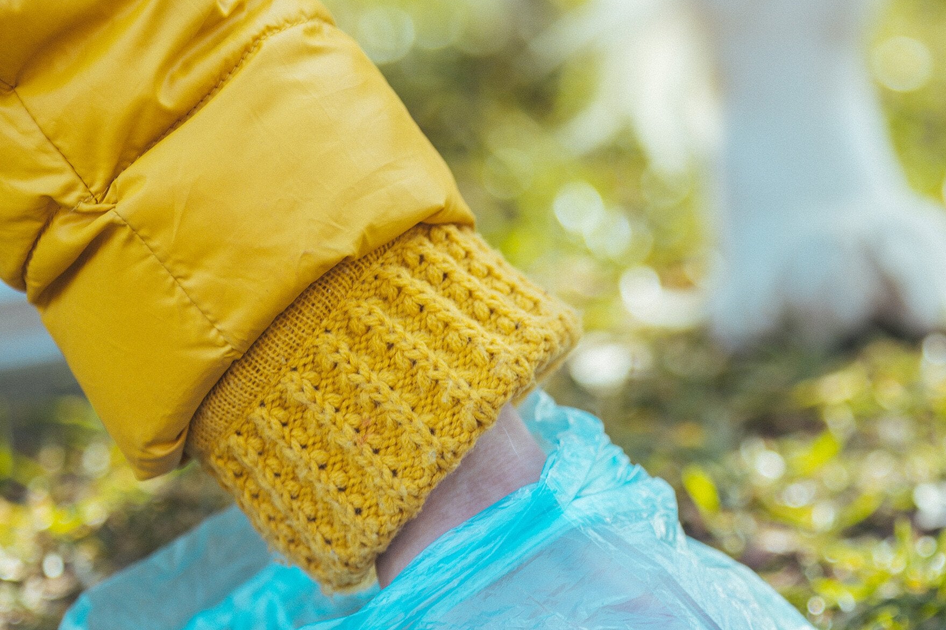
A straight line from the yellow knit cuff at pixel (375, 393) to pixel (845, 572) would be 11 in long.
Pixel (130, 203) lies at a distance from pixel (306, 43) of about 3 in.
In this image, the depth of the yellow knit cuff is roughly 25 in.
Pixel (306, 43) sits 26 in from the camera.
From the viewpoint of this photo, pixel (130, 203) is 25 in away.
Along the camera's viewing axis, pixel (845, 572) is 33 in out.
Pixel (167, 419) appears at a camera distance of 26 in.
